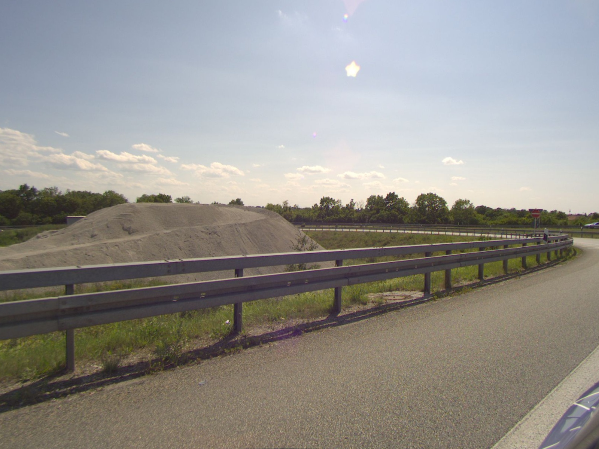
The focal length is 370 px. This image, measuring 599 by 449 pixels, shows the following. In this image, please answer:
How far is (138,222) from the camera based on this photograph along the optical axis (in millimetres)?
44685

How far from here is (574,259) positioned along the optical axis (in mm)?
15817

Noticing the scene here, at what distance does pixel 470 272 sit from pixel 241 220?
45.5 metres

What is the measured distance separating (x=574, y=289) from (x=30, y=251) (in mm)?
41202

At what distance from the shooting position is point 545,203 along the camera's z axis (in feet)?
116

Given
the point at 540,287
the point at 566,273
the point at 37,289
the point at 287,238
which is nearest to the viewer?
the point at 540,287

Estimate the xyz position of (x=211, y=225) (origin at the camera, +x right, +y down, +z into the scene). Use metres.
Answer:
(-12.13, 0.09, 50.78)

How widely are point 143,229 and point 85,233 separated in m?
6.18

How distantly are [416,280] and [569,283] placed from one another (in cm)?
359

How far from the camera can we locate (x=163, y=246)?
37.9m

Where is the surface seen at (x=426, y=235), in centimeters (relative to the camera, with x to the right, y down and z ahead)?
(2233, 182, 6628)

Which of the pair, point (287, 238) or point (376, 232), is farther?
point (376, 232)

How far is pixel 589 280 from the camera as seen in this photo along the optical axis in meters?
9.69

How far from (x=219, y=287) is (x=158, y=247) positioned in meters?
7.81

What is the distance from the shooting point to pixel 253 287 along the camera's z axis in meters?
37.8

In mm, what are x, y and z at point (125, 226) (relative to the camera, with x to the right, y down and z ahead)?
(-20754, 242, 43472)

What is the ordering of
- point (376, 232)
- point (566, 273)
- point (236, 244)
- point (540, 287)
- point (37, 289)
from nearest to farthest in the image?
point (540, 287)
point (566, 273)
point (37, 289)
point (236, 244)
point (376, 232)

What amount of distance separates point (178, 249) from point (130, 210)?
1290 cm

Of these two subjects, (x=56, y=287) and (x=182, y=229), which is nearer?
(x=56, y=287)

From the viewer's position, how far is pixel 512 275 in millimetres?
10648

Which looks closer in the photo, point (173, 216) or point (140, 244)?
point (140, 244)

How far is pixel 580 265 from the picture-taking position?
13201 mm

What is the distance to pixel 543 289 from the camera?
328 inches
